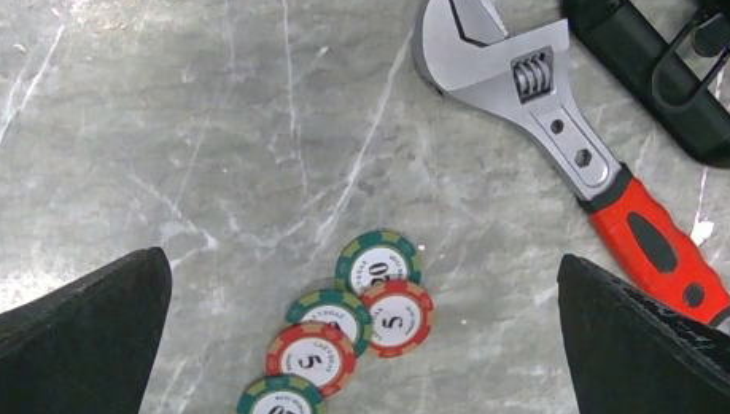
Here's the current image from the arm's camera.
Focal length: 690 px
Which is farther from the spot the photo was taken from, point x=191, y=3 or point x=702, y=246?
point x=702, y=246
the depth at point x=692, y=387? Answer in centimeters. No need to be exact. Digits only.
8
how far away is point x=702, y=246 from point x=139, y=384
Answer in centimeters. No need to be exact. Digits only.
31
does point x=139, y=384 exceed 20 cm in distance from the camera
no
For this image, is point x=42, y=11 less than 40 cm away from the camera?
yes
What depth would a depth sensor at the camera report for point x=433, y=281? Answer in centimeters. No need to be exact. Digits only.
32
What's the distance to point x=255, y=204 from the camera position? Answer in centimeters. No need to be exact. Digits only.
29
